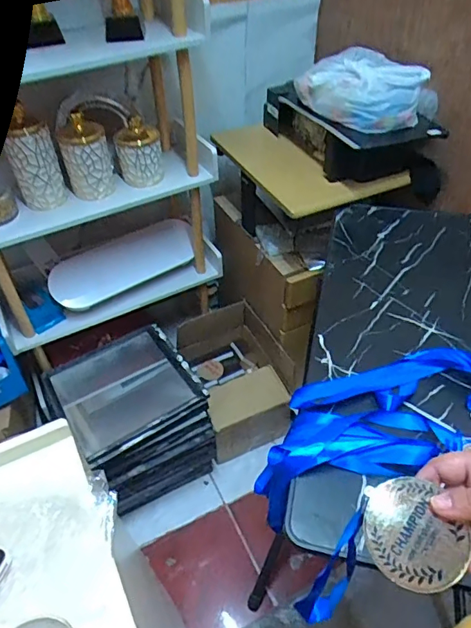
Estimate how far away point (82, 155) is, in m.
1.103
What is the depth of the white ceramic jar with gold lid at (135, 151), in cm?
119.8
